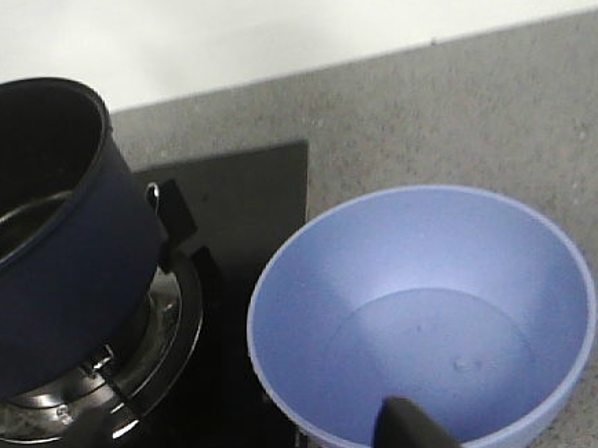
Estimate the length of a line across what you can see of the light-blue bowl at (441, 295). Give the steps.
Physical size ≈ 14.5 cm
Edges: (248, 329), (595, 322)
Size in the image = √((595 - 248)² + (329 - 322)²) = 347 px
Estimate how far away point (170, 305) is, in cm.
42.6
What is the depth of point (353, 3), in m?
0.536
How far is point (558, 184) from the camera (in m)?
0.413
